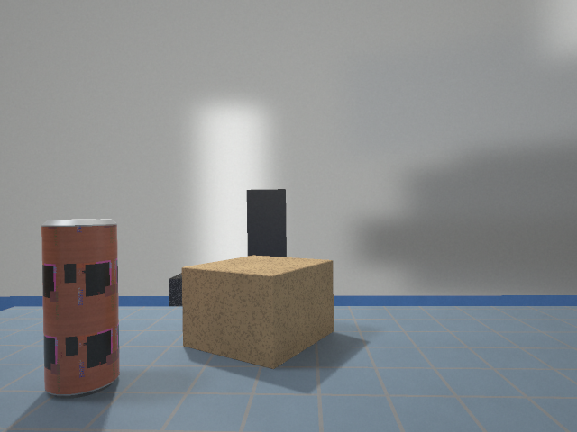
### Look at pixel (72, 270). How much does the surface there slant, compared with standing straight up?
Roughly 0 degrees.

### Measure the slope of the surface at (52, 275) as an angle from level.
Roughly 90 degrees.

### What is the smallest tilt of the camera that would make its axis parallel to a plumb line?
Roughly 90 degrees.

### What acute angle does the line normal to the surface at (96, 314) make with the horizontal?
Roughly 0 degrees.

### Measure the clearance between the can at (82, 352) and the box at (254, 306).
Roughly 7.6 cm.

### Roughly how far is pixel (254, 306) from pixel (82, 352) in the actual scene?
Roughly 13.8 cm.

